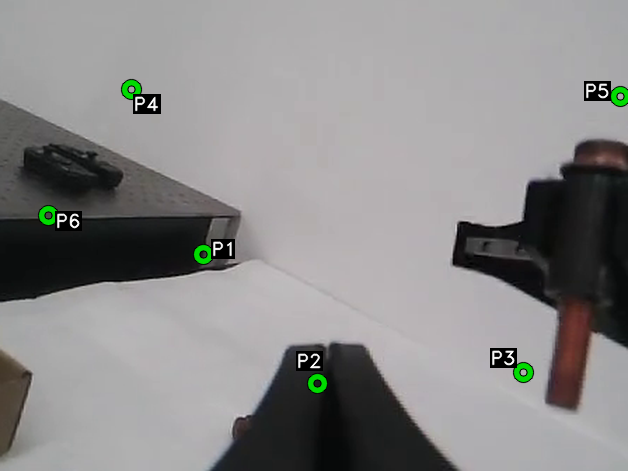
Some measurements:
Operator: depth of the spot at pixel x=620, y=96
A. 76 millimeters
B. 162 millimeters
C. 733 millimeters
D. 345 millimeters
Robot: C. 733 millimeters
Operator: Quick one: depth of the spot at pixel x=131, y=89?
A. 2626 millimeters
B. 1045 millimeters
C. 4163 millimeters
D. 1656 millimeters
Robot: B. 1045 millimeters
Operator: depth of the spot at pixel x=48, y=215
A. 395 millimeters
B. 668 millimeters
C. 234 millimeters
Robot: B. 668 millimeters
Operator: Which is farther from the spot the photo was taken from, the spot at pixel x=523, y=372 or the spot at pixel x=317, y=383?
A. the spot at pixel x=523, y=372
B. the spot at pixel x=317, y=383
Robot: A. the spot at pixel x=523, y=372
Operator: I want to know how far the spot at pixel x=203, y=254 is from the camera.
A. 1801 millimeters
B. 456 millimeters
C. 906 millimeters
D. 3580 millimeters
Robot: C. 906 millimeters
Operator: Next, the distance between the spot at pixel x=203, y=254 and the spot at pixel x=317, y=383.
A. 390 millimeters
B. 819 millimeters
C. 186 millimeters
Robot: B. 819 millimeters
